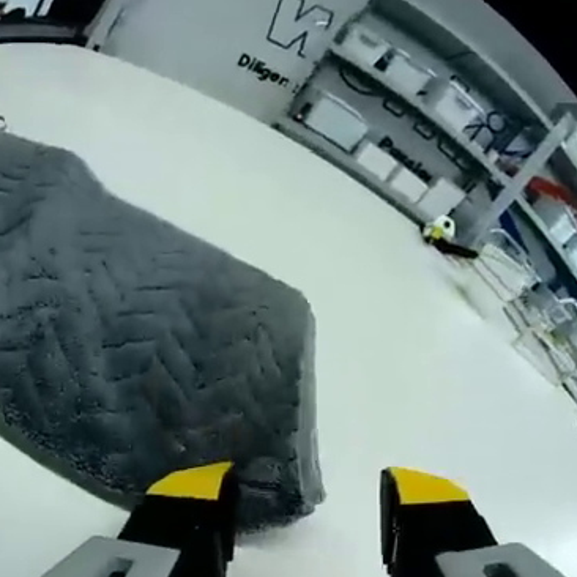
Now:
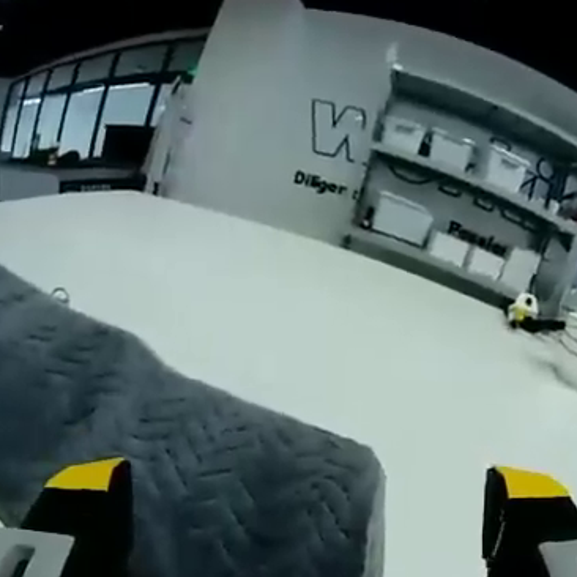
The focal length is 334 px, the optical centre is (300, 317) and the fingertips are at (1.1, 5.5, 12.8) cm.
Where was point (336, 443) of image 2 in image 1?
[271, 283]
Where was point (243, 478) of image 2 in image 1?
[184, 300]
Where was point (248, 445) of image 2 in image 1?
[187, 270]
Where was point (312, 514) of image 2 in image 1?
[253, 343]
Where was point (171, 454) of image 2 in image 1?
[108, 267]
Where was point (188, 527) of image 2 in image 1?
[123, 341]
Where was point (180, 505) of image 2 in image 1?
[115, 318]
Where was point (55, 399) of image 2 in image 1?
out of view
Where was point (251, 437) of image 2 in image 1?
[190, 263]
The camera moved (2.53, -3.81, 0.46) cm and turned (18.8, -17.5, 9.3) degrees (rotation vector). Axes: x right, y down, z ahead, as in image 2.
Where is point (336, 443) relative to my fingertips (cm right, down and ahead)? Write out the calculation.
In image 1: (271, 283)
Lens distortion: too large to triangulate
Depth by eye ≈ 21.2 cm
Right of the camera ≈ 2.4 cm
Down from the camera ≈ 8.5 cm
From the fingertips = (right, down, depth) − fingertips = (2.4, 8.5, 21.2) − (1.1, 5.5, 12.8) = (1.3, 3.0, 8.4) cm
Between the fingers? no
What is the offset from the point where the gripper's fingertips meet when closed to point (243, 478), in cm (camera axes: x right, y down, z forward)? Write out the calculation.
In image 1: (184, 300)
Lens distortion: too large to triangulate
Depth by eye ≈ 17.0 cm
Right of the camera ≈ -3.2 cm
Down from the camera ≈ 9.1 cm
From the fingertips = (right, down, depth) − fingertips = (-3.2, 9.1, 17.0) − (1.1, 5.5, 12.8) = (-4.3, 3.6, 4.2) cm
Between the fingers? no
